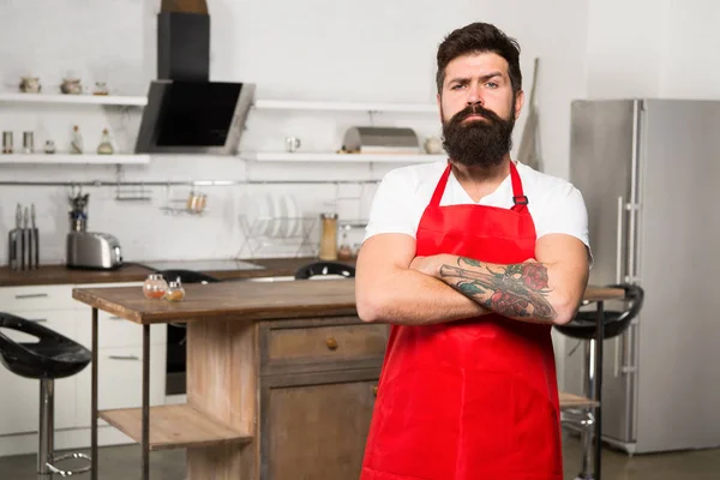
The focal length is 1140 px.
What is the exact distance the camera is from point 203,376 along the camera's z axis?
14.8 feet

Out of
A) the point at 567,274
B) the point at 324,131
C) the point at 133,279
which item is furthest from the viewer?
the point at 324,131

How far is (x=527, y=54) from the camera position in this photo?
23.8 ft

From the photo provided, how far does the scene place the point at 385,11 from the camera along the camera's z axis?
736cm

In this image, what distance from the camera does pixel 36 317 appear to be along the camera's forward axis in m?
5.77

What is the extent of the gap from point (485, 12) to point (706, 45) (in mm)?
1462

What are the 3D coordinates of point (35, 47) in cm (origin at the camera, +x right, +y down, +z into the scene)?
(-182, -108, 638)

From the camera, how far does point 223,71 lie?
6.88 meters

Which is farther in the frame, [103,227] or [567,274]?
[103,227]

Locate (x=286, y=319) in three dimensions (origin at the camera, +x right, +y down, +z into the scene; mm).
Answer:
(-268, 290, 4129)

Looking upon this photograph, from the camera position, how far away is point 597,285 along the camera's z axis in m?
6.21

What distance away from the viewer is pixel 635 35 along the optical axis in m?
6.86

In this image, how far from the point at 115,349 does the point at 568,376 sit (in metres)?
2.64

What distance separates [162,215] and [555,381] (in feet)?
14.8

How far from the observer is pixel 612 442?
6.20 metres

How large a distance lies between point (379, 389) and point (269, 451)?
1632 millimetres

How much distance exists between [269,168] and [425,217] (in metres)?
4.58

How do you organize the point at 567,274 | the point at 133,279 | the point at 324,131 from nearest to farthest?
the point at 567,274
the point at 133,279
the point at 324,131

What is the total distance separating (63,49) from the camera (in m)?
6.44

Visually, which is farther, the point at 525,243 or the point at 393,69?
the point at 393,69

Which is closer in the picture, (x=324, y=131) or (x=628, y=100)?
(x=628, y=100)

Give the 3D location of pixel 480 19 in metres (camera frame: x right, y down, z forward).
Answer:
(0.80, -1.47, 7.57)

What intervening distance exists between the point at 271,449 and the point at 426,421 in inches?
68.9
